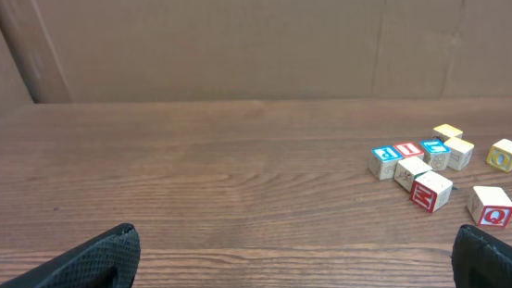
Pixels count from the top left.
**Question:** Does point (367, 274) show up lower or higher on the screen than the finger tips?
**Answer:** Point (367, 274) is lower in the shot.

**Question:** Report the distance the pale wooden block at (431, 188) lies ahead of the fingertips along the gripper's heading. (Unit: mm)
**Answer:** 200 millimeters or so.

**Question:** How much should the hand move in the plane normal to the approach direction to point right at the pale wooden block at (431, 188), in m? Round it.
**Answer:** Go 0.15 meters to the right and 0.13 meters down.

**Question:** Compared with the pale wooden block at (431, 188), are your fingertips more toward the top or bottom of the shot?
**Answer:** The fingertips are closer to the bottom edge than the pale wooden block at (431, 188).

